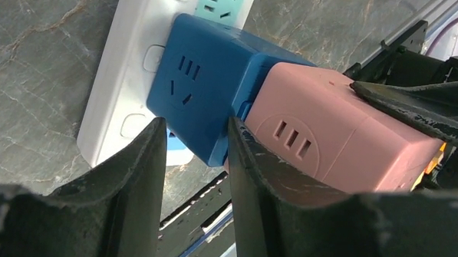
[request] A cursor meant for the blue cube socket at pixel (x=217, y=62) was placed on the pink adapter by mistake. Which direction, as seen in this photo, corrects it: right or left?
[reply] left
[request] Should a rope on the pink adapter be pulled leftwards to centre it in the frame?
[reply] yes
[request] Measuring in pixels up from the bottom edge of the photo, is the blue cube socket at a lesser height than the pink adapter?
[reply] no
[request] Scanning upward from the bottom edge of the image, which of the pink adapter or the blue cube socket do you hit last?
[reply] the blue cube socket
